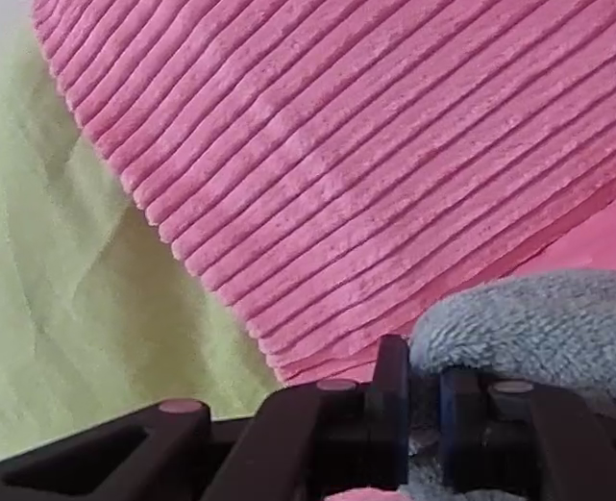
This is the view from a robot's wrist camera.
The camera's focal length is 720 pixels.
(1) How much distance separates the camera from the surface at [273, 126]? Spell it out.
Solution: Twenty-one inches
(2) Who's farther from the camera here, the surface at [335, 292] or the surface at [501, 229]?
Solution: The surface at [335, 292]
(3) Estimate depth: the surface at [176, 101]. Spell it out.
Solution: Twenty-two inches
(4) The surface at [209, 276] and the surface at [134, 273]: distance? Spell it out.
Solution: Four inches
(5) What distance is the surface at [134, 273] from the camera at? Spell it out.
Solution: Twenty-six inches
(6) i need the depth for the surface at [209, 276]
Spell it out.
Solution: Twenty-four inches
